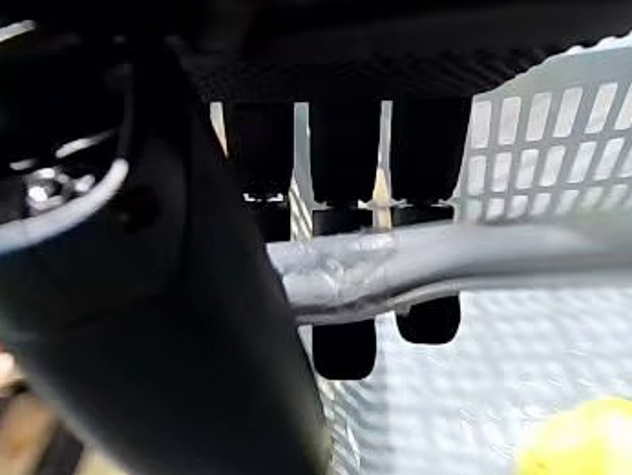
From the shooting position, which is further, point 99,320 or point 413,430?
point 413,430

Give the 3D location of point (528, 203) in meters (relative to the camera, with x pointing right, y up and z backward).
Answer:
(0.128, 0.020, -0.338)

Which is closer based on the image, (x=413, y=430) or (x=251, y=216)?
(x=251, y=216)

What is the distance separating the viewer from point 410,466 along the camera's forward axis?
0.32m

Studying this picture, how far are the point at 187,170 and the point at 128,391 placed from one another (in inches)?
1.06

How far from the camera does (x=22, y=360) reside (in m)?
0.06

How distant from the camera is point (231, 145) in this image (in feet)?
0.39

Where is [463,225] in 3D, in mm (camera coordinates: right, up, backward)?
(26, 2, -100)

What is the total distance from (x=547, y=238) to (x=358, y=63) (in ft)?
0.17

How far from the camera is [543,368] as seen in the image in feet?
1.13

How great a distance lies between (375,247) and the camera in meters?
0.10

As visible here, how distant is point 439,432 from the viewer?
0.33m

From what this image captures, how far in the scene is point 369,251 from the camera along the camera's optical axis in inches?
3.81

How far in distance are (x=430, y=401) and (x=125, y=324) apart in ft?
1.04

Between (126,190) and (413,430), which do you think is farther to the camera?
(413,430)

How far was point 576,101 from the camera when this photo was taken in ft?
1.00

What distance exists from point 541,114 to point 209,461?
0.29 meters

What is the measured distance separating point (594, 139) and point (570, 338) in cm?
12.1

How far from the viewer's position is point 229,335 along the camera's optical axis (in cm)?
6.4

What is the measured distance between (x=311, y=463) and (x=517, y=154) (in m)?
0.28

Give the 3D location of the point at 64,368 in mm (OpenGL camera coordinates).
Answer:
(-28, -14, -59)
